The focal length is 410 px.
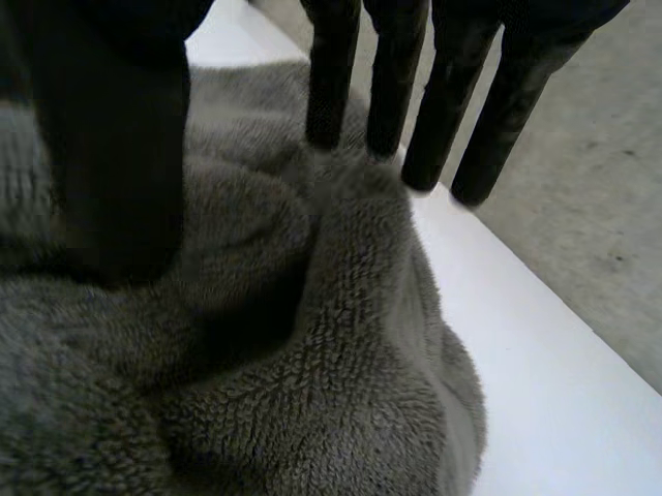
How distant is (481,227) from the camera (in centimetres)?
53.2

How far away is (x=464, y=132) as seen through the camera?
562 millimetres

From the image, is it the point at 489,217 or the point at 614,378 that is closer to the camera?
the point at 614,378

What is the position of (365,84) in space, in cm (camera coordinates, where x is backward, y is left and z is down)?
(-65.6, -6.2, -25.9)

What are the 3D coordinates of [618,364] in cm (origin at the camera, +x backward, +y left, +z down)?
(-44.1, -31.8, 13.1)

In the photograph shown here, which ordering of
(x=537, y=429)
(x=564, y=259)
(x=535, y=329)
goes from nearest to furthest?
(x=537, y=429)
(x=535, y=329)
(x=564, y=259)

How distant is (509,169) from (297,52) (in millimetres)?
419

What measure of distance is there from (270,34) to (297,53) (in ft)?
0.183

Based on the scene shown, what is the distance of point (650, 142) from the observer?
0.435 meters

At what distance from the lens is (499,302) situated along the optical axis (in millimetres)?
399

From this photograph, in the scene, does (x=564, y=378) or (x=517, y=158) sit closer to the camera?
(x=564, y=378)

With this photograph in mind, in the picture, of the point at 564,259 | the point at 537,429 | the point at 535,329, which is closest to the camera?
the point at 537,429

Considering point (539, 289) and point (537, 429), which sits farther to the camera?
point (539, 289)

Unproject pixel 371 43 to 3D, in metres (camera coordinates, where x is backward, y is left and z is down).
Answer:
(-0.643, -0.071, -0.318)

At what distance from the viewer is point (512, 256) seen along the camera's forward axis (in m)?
0.510

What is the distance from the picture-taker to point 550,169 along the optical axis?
49.7cm

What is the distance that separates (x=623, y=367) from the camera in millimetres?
441

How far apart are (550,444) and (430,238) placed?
20.7cm

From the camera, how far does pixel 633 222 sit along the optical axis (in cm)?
44.8

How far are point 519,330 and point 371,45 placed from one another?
487mm

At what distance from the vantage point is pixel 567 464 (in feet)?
0.967

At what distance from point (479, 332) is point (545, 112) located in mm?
314

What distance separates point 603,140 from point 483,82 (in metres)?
0.165
